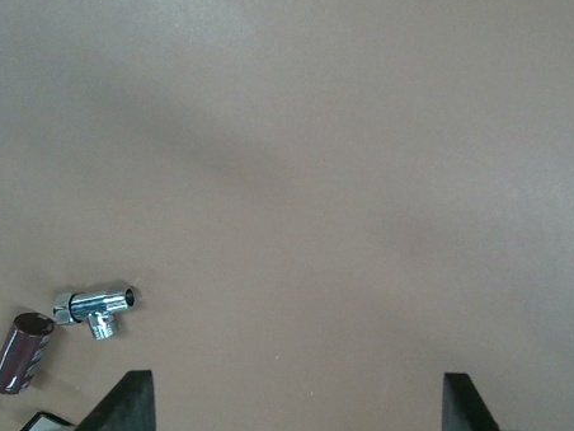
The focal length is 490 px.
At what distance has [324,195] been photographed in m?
0.37

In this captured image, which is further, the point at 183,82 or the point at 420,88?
the point at 183,82

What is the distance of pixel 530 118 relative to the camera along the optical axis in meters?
0.34

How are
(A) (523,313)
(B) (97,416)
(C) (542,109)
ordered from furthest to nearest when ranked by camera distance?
1. (A) (523,313)
2. (C) (542,109)
3. (B) (97,416)

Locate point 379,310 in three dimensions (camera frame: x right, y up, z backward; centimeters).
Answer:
(7.3, -7.5, -38.5)

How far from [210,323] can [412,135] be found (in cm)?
21.8

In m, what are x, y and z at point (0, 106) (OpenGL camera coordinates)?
(-0.219, 0.084, -0.394)

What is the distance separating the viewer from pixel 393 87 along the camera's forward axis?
1.151ft

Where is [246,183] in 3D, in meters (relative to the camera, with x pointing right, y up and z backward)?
(-0.030, 0.024, -0.379)

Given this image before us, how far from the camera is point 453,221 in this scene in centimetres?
36.3

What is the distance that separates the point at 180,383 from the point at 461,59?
13.34 inches

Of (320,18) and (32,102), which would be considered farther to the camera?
(32,102)

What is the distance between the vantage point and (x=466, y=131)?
0.35m

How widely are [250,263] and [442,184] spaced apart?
0.16 m

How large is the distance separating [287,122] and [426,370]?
0.23m

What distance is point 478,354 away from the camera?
381mm

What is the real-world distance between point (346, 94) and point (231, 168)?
0.334 feet

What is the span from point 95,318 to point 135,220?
0.272ft

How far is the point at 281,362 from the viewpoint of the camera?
0.40 m

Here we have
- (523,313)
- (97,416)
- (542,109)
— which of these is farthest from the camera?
(523,313)

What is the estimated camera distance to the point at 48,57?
0.38 m

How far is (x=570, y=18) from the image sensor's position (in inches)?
12.78

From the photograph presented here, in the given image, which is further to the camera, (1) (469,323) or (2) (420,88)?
(1) (469,323)
